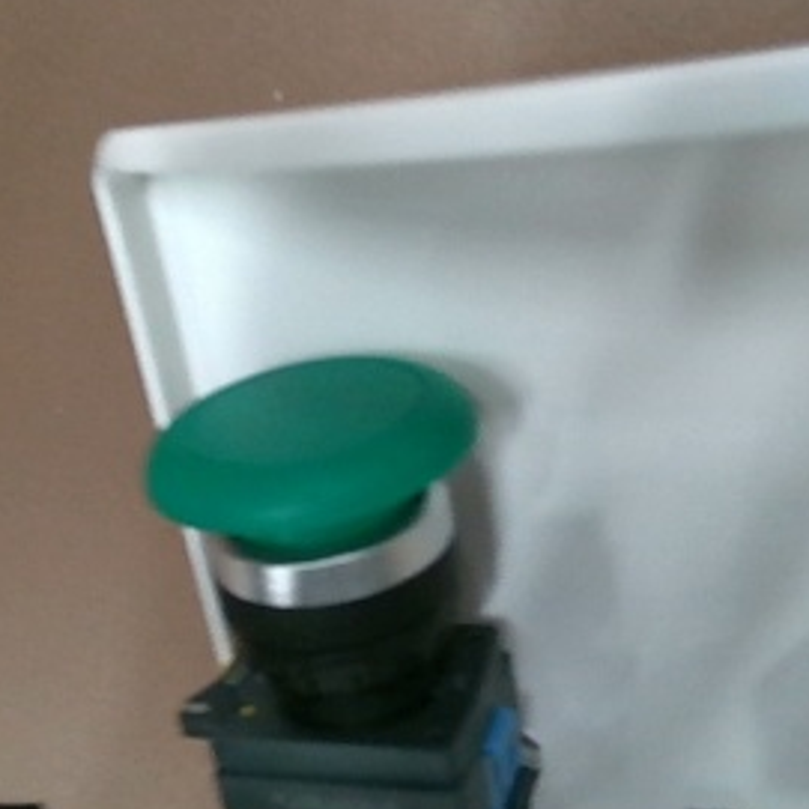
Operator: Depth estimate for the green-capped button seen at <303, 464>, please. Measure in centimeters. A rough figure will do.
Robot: 15 centimeters or so.
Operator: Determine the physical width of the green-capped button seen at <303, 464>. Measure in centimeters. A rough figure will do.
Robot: I'd put it at 5 centimeters.
